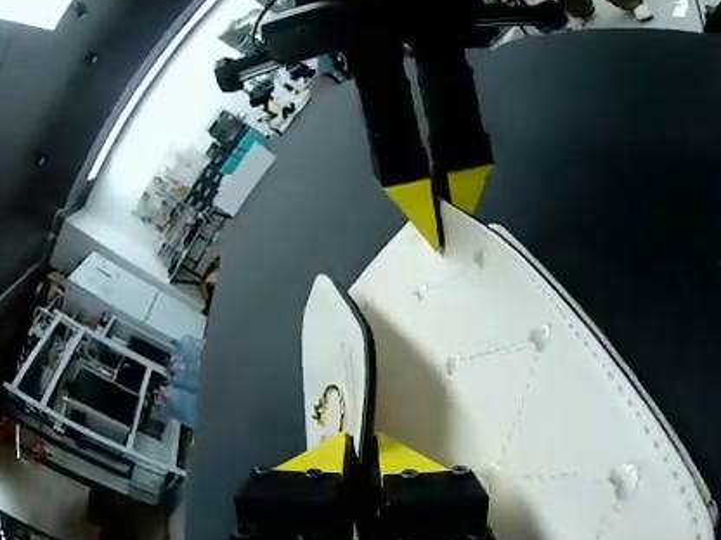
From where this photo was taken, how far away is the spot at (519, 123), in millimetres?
~260 millimetres
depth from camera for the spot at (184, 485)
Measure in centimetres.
~256.8 centimetres
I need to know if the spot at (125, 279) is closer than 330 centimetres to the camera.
No
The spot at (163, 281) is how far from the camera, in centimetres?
~490.4 centimetres
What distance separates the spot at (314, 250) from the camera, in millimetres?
~453 millimetres
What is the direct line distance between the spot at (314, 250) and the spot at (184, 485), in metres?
~3.222 metres
